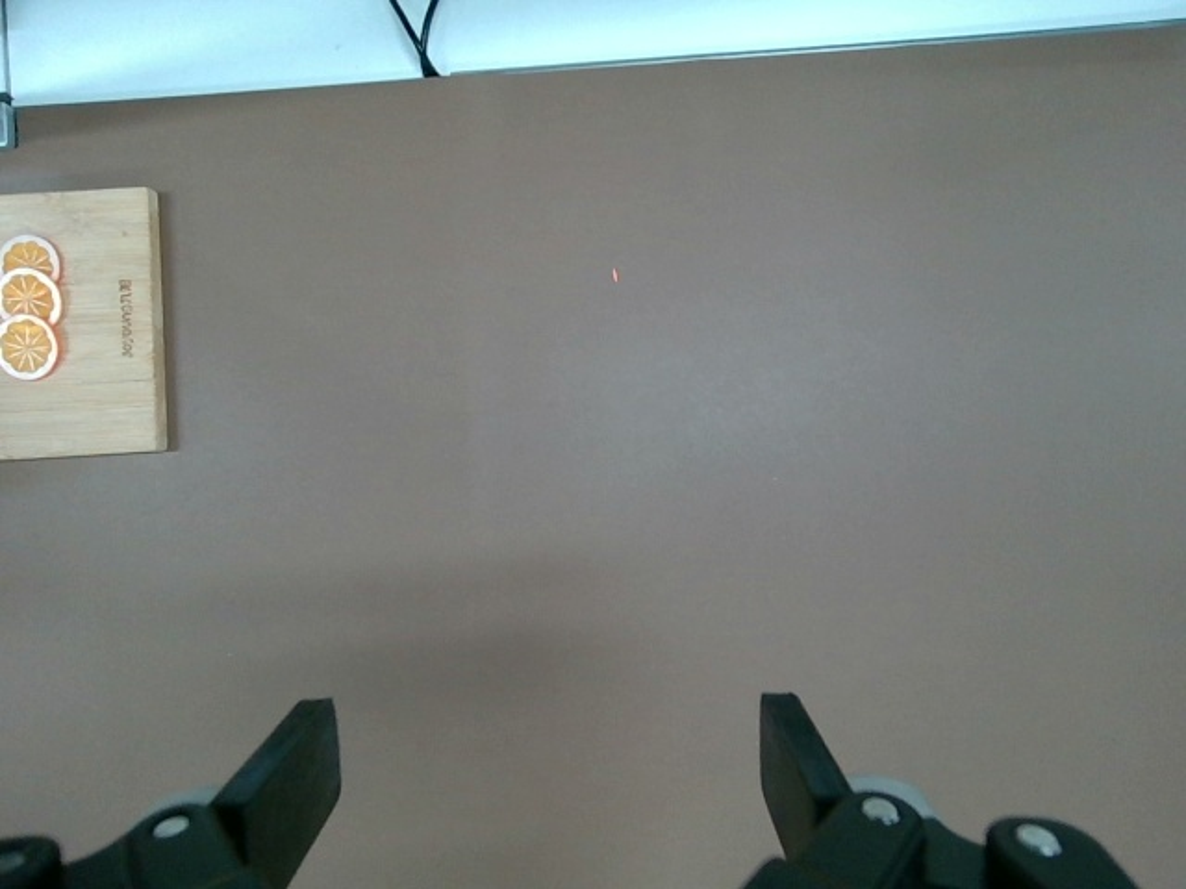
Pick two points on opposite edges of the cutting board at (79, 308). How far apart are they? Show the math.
Actual span ≈ 23.7 cm
Endpoints: (75, 191), (84, 454)
Apparent span = √((84 − 75)² + (454 − 191)²) = 263 px
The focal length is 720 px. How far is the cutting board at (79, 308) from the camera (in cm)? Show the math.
Depth = focal length × actual span / apparent span = 720 × 23.7 / 263 = 64.9 cm
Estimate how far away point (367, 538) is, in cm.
64.5
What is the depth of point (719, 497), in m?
0.639
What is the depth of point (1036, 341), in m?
0.635
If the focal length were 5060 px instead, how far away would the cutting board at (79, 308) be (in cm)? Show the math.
Depth = focal length × actual span / apparent span = 5060 × 23.7 / 263 = 456.0 cm
